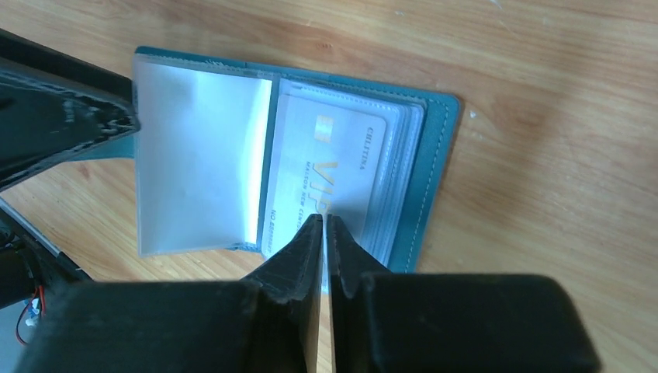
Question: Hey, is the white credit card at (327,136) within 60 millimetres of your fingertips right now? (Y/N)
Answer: Y.

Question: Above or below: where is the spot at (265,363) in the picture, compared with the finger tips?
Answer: Below.

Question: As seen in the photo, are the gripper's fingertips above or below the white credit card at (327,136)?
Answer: Below.

